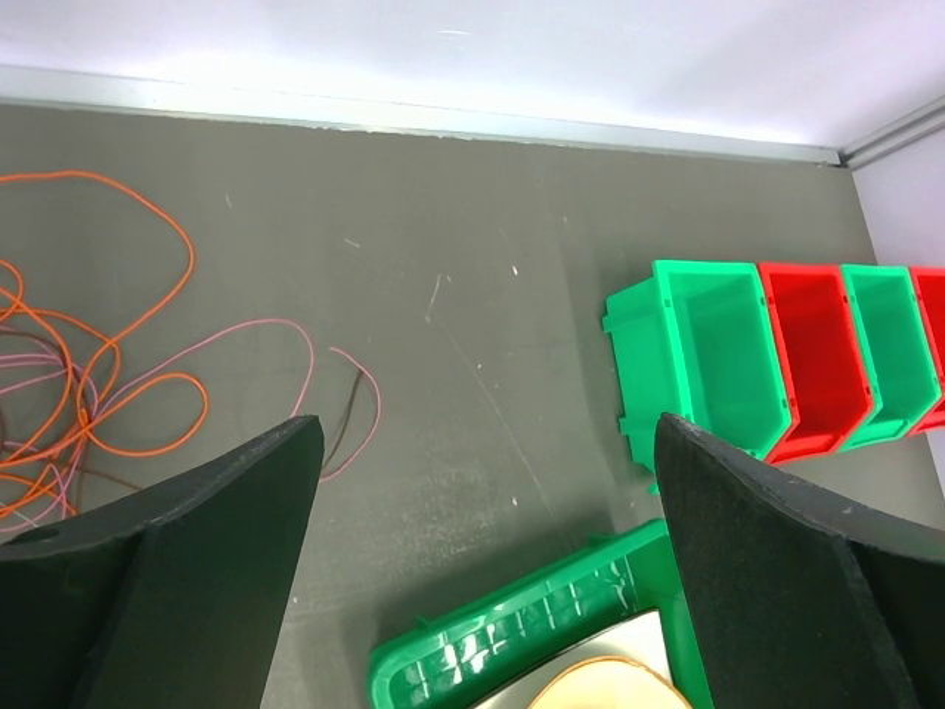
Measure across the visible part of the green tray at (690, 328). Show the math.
Actual size ≈ 13.2 cm
Edges: (619, 374), (775, 349)
Apparent size = √((775 − 619)² + (374 − 349)²) = 158 px
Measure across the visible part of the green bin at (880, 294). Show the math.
Actual size ≈ 18.2 cm
Edges: (891, 266), (891, 439)
Apparent size = 439 − 266 = 173 px
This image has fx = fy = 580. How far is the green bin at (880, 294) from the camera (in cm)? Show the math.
Depth = focal length × actual size / apparent size = 580 × 18.2 / 173 = 61.0 cm
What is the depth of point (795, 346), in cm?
58.9
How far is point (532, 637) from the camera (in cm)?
42.0
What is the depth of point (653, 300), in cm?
45.6
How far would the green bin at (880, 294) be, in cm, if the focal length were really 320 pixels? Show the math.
Depth = focal length × actual size / apparent size = 320 × 18.2 / 173 = 33.7 cm
